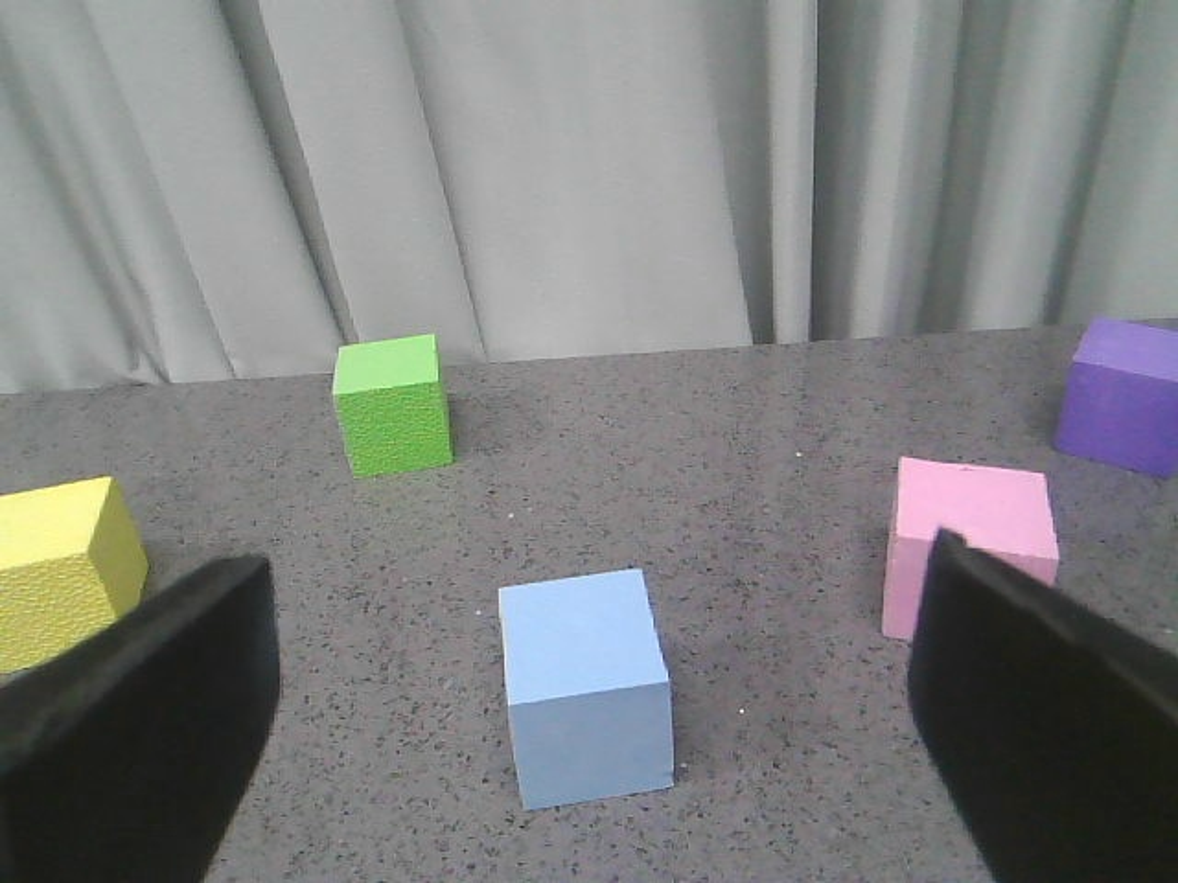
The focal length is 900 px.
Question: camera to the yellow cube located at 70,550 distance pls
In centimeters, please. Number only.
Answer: 40.9

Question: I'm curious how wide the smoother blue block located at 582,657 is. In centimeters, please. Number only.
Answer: 5.7

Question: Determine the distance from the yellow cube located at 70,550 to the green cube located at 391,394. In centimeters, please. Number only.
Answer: 17.7

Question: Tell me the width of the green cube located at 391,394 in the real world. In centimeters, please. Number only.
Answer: 6.2

